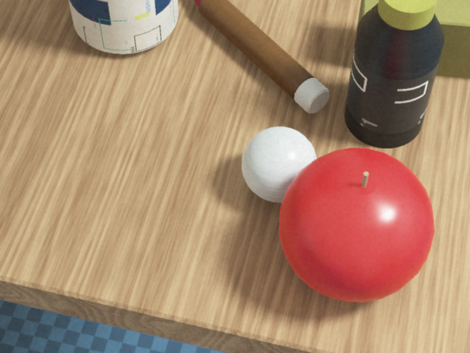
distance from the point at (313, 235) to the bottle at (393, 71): 10.8 centimetres.
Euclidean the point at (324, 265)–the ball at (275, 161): 7.5 centimetres.
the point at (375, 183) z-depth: 47.8 centimetres.
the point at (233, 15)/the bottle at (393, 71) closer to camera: The bottle at (393, 71).
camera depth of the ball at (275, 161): 52.8 centimetres.
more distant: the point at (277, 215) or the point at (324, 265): The point at (277, 215).
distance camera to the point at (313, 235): 47.7 centimetres.
